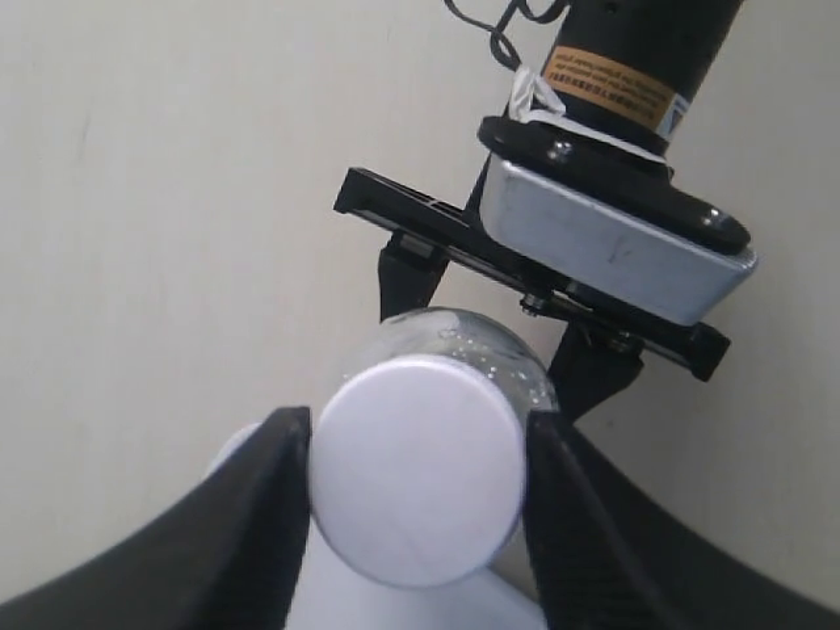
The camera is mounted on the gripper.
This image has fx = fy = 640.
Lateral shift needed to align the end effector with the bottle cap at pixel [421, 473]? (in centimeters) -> left: 0.1 centimetres
